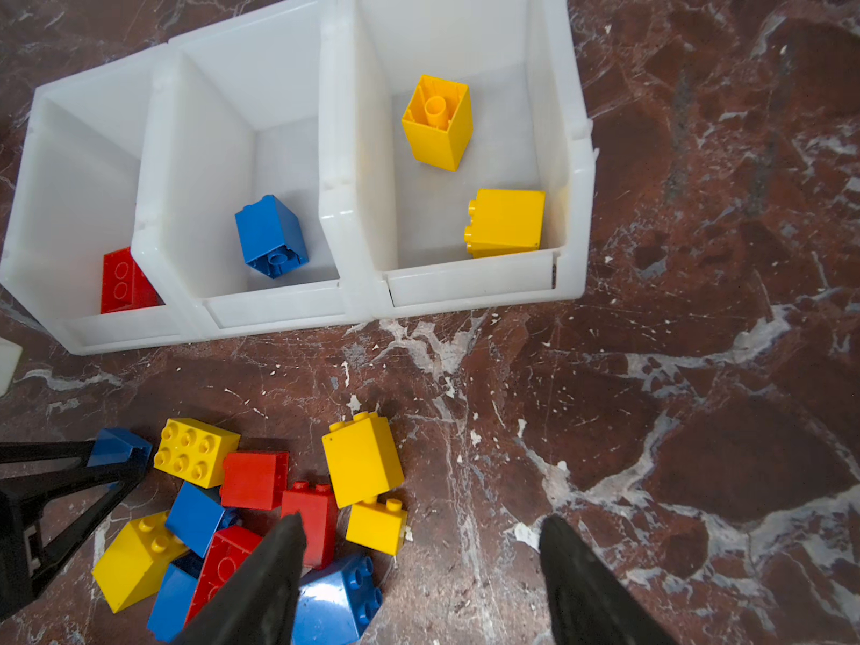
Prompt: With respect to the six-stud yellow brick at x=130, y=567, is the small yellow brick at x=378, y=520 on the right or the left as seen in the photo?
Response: right

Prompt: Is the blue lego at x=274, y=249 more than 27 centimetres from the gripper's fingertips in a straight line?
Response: No.

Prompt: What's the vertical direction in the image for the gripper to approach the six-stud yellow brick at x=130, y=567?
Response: down

